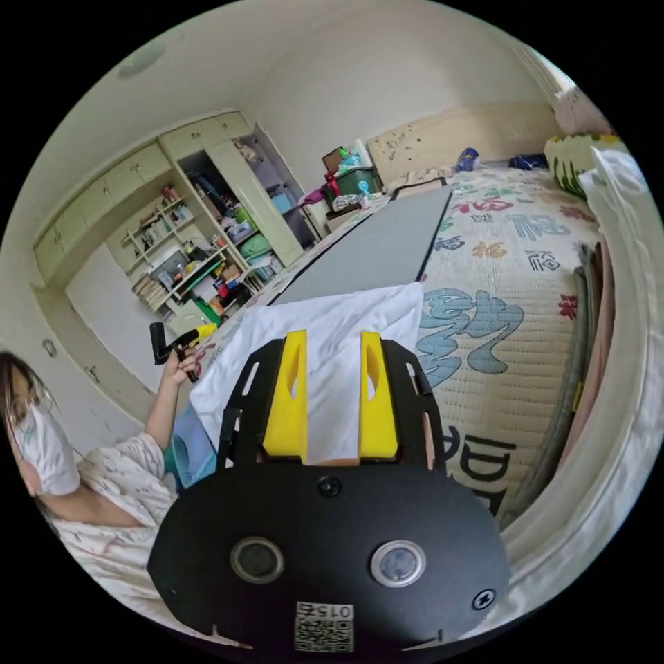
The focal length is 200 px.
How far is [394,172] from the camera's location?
2.731m

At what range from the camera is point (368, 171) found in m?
2.876

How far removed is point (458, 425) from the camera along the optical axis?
26.3cm

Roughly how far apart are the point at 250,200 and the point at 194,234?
1.591 m

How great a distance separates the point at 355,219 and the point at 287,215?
338.2cm

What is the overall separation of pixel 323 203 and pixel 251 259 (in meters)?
2.092

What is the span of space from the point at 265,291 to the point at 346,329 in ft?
3.799

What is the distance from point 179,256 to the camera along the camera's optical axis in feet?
11.442

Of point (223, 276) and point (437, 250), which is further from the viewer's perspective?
point (223, 276)

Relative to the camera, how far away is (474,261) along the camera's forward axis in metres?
0.489

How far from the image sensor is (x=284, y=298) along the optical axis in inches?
40.20

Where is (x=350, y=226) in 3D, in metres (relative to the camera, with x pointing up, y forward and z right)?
(1.184, 1.925, 0.234)

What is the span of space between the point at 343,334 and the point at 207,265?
4.565 m

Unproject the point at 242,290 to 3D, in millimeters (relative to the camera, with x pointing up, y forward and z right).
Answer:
(1022, 4106, -1943)

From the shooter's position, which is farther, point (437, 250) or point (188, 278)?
point (188, 278)

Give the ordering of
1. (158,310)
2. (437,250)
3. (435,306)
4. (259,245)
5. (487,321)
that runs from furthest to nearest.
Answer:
(259,245) → (158,310) → (437,250) → (435,306) → (487,321)

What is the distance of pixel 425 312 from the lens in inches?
18.43

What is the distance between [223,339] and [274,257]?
3.946 m

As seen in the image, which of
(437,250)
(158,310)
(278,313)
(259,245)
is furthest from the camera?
(259,245)

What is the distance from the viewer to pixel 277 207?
434.1 centimetres

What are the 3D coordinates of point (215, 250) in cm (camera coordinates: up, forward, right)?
(192.5, 371.9, -253.3)

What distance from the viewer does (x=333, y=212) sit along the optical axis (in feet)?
11.085

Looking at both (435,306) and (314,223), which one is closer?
(435,306)
